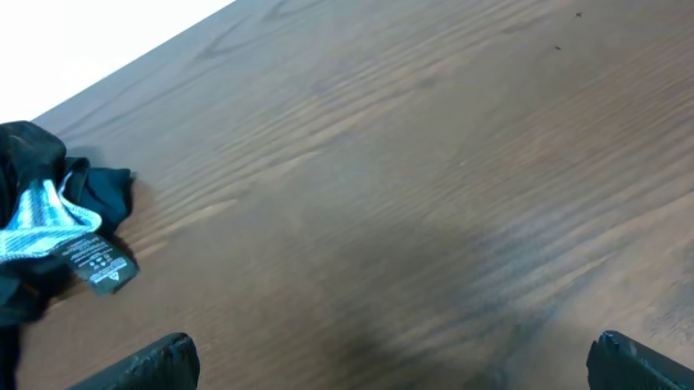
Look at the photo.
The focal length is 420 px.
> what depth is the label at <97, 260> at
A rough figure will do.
11 in
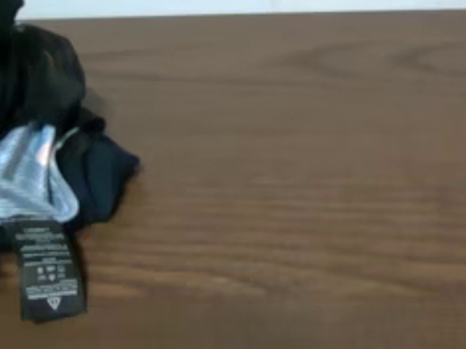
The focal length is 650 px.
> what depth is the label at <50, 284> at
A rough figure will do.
12 in
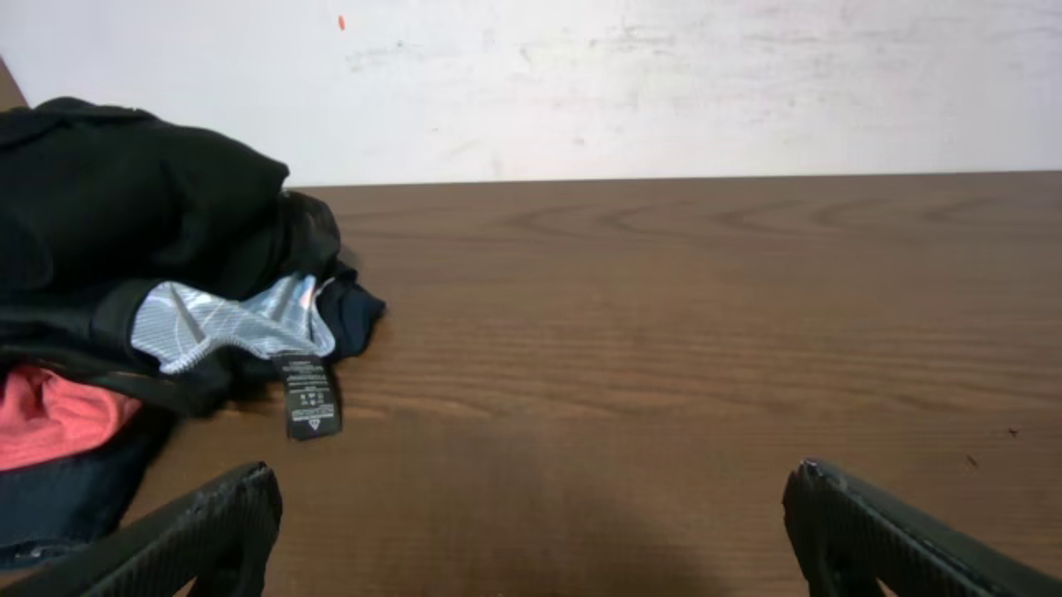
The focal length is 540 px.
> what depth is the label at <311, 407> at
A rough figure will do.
12 in
